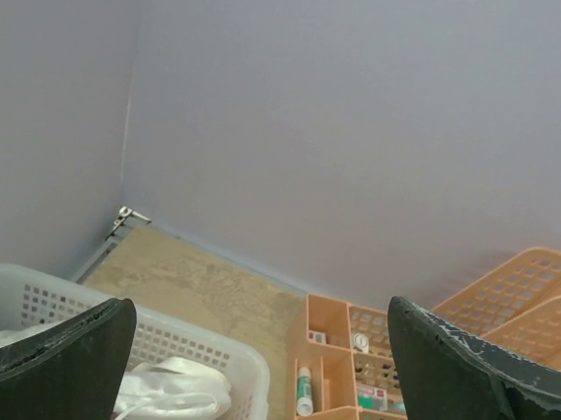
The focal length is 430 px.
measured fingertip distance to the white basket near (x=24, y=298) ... 44.3 centimetres
